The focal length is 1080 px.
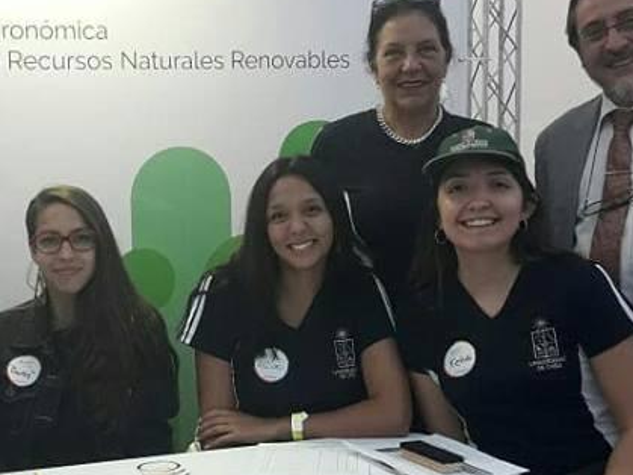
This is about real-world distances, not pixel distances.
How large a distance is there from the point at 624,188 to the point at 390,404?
641 millimetres

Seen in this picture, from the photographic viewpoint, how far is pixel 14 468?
95.9 inches

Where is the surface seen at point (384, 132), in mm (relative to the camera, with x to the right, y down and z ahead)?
(160, -252, 2647)

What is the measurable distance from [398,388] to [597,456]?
405 millimetres

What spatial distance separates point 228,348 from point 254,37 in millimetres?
1018

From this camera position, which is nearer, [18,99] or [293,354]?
[293,354]

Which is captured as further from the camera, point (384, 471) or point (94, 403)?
point (94, 403)

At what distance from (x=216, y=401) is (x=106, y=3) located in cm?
114

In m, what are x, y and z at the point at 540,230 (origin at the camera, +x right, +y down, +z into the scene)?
(0.45, -0.01, 2.24)

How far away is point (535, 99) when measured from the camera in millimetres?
5207

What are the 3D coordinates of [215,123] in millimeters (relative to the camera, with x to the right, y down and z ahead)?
(-276, -308, 2913)

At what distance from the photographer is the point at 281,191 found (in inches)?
87.8

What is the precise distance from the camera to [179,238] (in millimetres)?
2910

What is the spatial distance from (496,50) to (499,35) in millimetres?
437

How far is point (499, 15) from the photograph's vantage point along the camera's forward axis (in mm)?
3118

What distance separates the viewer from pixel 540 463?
1975mm

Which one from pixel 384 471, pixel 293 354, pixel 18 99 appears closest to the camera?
pixel 384 471

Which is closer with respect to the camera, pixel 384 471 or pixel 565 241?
pixel 384 471

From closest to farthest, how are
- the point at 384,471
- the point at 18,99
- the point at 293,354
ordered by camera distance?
the point at 384,471 < the point at 293,354 < the point at 18,99

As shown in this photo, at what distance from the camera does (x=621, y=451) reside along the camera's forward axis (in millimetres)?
1926

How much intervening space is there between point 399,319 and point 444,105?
1.06 meters

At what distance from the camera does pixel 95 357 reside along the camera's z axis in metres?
2.46

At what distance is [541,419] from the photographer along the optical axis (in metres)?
1.97
